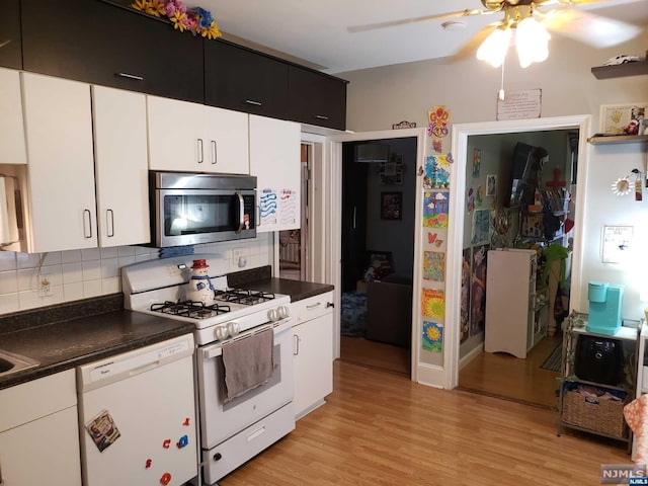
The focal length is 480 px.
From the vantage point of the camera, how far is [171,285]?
2928 millimetres

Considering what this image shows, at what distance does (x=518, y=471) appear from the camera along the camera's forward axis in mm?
2750

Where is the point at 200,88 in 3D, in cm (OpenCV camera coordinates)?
(-70, -88, 274)

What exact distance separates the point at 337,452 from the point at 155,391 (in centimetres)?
126

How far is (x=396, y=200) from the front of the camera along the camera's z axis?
23.5 ft

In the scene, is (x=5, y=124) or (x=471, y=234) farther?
(x=471, y=234)

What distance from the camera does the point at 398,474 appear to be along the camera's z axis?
2719mm

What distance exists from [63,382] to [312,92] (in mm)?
2579

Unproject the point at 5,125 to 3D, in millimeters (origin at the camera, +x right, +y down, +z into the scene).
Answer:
(-1277, -473, 1922)

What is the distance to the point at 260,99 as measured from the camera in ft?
10.4

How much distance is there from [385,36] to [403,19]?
0.33m

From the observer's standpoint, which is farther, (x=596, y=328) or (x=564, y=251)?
(x=564, y=251)

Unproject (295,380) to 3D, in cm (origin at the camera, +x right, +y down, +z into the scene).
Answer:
(-19, 92, 323)

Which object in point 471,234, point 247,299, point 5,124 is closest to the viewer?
point 5,124

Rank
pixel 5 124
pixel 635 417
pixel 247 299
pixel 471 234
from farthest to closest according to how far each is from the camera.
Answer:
pixel 471 234 > pixel 247 299 > pixel 5 124 > pixel 635 417

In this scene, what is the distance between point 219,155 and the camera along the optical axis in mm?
2881

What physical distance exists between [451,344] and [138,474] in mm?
2520

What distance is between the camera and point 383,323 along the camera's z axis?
16.6ft

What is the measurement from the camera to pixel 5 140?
75.9 inches

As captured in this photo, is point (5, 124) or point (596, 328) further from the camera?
point (596, 328)

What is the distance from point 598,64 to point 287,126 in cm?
208

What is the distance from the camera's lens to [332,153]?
426cm

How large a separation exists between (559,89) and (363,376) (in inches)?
106
